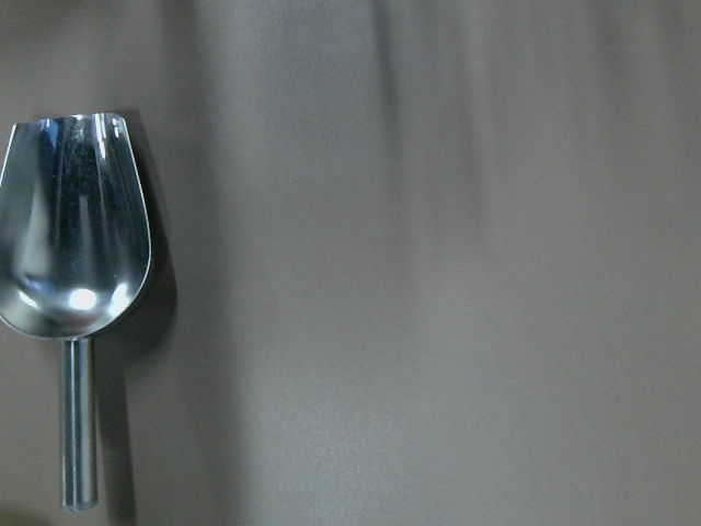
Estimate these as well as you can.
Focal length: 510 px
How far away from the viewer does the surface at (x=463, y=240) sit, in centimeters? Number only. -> 34.1
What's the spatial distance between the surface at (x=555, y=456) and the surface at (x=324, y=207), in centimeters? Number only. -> 23.0
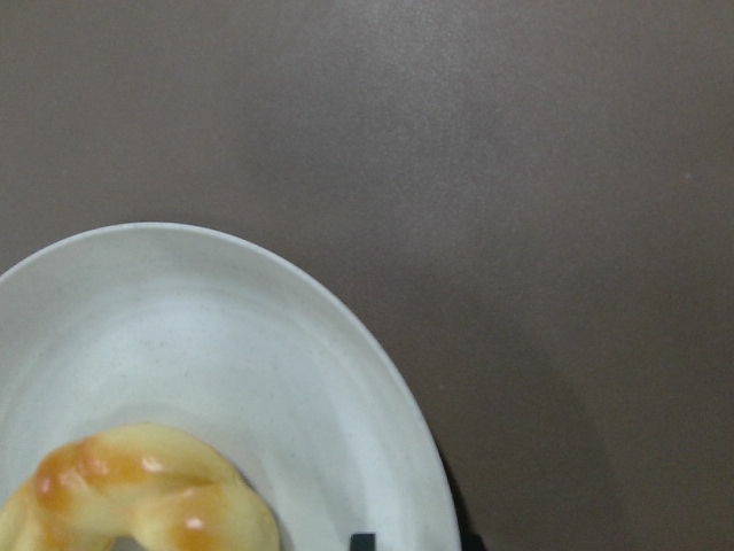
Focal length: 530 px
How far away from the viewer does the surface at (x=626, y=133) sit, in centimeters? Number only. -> 15.8
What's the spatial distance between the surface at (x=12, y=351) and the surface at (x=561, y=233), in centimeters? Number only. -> 20.2
